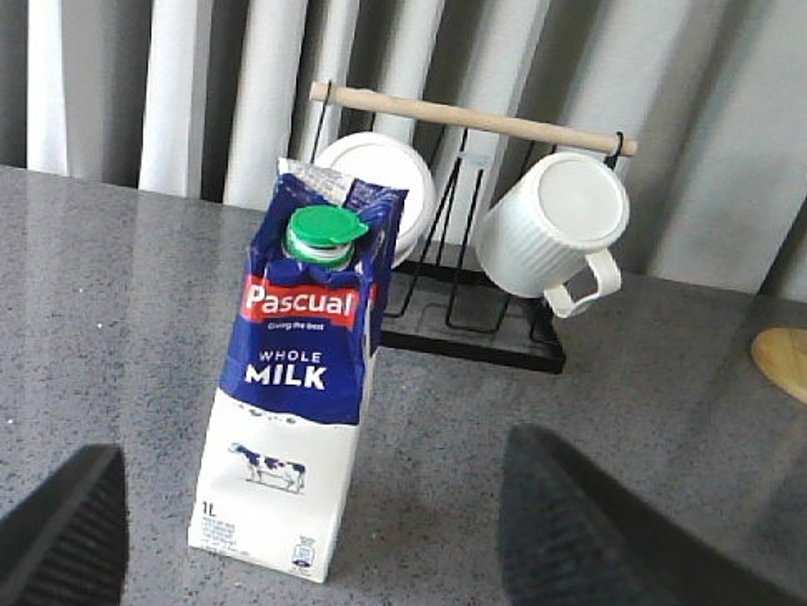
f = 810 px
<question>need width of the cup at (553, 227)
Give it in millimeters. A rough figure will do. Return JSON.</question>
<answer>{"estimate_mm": 114}</answer>
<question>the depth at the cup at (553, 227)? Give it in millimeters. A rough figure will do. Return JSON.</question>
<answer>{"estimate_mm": 561}</answer>
